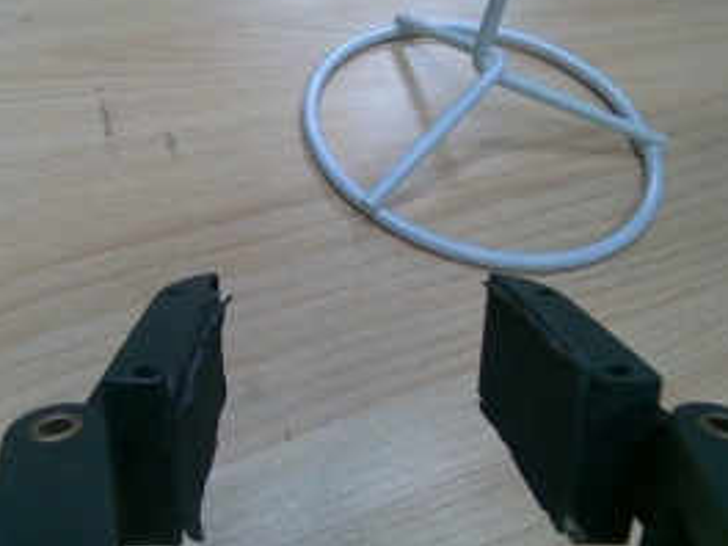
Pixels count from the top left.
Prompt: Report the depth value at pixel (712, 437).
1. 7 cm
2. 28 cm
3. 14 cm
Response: 1.

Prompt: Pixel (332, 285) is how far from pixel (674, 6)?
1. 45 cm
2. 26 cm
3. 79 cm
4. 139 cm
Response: 2.

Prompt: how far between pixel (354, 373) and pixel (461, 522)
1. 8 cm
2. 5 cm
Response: 2.

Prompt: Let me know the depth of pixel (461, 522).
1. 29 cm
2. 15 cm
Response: 2.

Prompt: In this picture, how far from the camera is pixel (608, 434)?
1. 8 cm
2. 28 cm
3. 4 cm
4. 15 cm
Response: 1.

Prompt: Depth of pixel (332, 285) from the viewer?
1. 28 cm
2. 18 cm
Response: 2.

